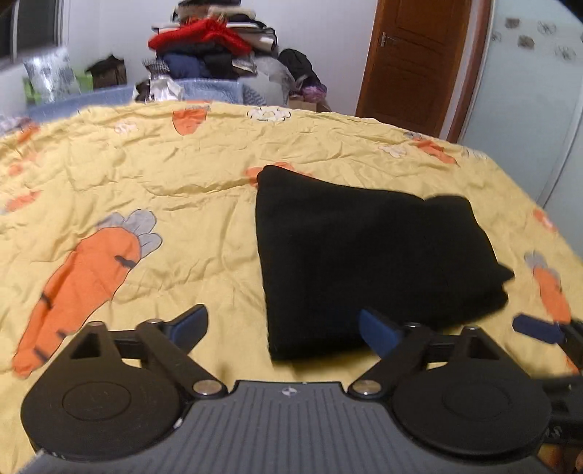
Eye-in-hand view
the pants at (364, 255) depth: 23.2 centimeters
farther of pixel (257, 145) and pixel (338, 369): pixel (257, 145)
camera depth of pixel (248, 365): 17.3 centimeters
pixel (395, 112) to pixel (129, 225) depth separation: 195.1 centimeters
